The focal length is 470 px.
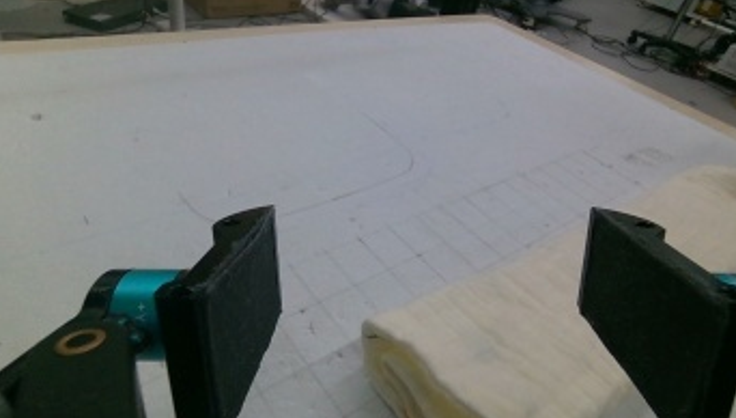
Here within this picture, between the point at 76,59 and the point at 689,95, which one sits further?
the point at 689,95

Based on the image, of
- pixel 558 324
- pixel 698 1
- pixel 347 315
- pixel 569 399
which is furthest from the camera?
pixel 698 1

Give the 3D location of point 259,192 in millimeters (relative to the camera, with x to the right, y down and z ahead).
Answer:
(-57, -8, 251)

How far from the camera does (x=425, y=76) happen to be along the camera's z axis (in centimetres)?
41.7

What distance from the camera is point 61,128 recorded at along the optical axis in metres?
0.269

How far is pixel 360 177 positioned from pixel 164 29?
1.927 m

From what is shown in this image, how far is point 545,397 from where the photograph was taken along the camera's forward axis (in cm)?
14.4

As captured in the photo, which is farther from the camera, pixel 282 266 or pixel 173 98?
pixel 173 98

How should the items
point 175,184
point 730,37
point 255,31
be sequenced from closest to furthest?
point 175,184 → point 255,31 → point 730,37

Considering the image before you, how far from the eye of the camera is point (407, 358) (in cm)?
15.1

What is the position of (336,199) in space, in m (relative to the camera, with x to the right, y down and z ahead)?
(-0.017, -0.005, 0.258)

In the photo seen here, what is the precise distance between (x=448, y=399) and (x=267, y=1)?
8.257 ft

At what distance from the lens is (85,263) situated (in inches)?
7.76

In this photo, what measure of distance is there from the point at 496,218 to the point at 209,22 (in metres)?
2.245

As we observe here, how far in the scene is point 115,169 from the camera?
0.814 ft

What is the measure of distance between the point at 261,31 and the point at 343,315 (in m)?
0.330

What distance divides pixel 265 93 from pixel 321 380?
9.09 inches

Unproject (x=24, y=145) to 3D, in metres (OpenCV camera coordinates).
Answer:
(-0.181, -0.033, 0.252)

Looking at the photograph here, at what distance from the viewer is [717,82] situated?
2768 millimetres

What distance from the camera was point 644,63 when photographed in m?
2.840

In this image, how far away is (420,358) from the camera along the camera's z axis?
5.81 inches

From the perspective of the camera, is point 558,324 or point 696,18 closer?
point 558,324

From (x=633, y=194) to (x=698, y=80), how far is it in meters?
3.117
